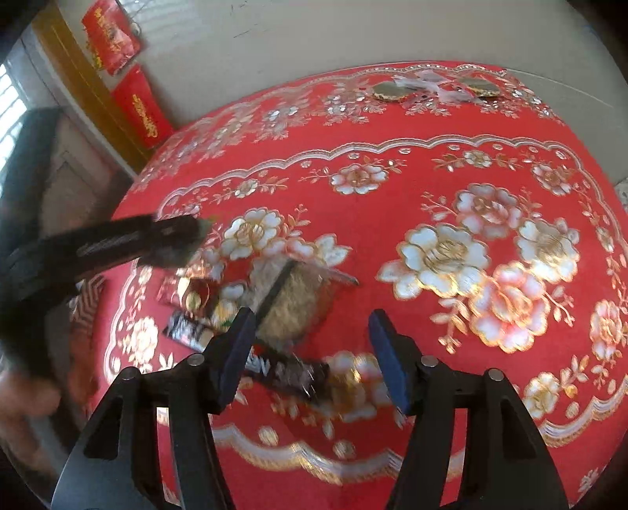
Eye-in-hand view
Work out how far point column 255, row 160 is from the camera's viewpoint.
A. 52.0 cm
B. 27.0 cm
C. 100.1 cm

B

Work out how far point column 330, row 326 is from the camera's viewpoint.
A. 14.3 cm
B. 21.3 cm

A

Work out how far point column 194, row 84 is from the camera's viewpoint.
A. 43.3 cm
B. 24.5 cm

A

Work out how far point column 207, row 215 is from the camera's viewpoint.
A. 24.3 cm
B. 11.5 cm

A

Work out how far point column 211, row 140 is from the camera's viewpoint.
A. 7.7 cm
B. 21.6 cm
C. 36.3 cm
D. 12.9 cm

C

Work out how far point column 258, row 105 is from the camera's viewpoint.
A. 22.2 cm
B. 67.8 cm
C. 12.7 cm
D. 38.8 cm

D

